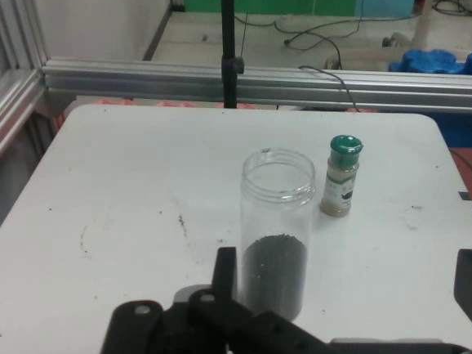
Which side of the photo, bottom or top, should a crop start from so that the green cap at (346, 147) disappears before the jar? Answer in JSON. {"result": "top"}
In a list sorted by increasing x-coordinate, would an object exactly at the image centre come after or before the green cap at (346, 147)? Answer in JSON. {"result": "before"}
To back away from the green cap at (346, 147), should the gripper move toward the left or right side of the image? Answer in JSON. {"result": "left"}
